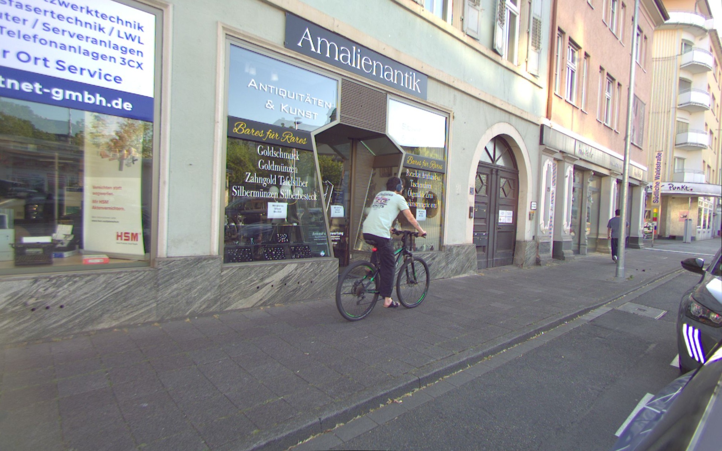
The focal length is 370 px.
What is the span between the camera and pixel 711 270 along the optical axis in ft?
12.8

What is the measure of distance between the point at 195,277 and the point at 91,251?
1.27m

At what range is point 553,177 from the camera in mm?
10601

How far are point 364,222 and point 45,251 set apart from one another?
3.56 metres

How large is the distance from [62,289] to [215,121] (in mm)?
2272

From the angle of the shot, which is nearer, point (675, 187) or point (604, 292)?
point (604, 292)

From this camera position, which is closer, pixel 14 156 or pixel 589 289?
pixel 589 289

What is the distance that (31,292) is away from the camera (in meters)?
3.36

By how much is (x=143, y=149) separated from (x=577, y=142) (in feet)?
40.6

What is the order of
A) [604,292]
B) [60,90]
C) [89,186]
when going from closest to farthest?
[60,90] < [89,186] < [604,292]

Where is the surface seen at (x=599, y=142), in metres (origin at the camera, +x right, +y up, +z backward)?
(8.64, 2.68, -13.26)

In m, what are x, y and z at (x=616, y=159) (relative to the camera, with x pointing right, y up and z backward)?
(10.27, 2.34, -14.74)

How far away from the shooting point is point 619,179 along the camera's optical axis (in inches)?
644

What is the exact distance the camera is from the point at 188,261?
4260 millimetres

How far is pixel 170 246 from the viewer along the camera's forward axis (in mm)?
4217

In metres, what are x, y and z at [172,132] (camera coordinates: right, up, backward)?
(-2.06, 0.96, -4.17)

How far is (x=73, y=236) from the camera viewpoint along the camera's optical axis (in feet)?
14.5

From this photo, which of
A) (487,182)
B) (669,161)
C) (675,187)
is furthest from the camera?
(669,161)

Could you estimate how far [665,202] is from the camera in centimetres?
3212

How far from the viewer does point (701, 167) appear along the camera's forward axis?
31.1m

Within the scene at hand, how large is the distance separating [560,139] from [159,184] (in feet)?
35.7

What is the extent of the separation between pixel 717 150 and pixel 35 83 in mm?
49635

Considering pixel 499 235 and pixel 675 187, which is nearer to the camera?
pixel 499 235
